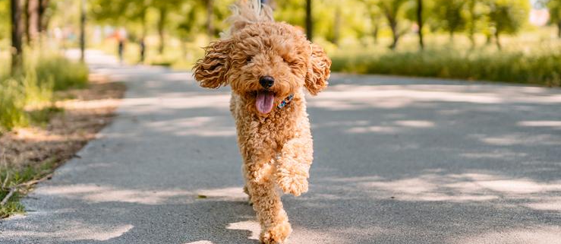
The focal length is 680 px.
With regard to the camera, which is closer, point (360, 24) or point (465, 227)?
point (465, 227)

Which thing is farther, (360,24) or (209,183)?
(360,24)

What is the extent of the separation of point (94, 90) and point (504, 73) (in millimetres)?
10767

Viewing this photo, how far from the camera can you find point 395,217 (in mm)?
4744

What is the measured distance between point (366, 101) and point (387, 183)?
680 centimetres

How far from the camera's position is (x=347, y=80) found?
19.3m

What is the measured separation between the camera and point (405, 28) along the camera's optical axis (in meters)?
64.4

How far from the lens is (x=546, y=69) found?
15.5 metres

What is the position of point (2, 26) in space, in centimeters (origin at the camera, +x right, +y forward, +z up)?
(-2074, 5075, 714)

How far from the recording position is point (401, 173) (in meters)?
6.32

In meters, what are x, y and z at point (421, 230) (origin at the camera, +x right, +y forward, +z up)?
(0.91, 4.40, -0.70)

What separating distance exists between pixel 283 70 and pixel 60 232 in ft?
6.17

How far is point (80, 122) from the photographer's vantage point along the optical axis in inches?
429

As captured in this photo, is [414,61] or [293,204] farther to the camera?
[414,61]

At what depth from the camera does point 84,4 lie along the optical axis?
32.8 m

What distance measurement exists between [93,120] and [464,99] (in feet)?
21.1

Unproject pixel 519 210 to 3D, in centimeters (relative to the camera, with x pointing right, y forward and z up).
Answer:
(168, 481, -62)

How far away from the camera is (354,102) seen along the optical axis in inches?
491

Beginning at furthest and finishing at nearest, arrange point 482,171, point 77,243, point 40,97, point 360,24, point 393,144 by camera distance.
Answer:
1. point 360,24
2. point 40,97
3. point 393,144
4. point 482,171
5. point 77,243

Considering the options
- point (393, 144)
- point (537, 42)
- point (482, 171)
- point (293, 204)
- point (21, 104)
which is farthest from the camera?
point (537, 42)

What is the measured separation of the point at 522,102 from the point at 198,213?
7724 mm

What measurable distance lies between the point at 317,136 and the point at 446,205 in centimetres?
386

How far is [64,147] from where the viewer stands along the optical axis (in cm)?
836
